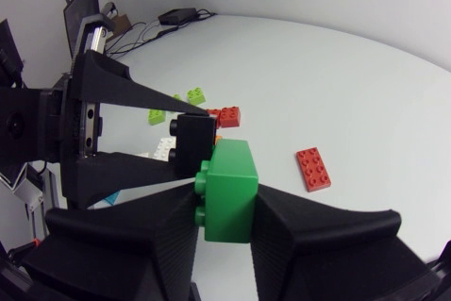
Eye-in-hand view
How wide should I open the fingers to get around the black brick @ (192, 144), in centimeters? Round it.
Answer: 2 cm.
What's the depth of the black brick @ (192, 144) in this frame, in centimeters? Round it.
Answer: 11 cm.
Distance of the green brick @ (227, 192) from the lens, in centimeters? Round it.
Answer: 8 cm.
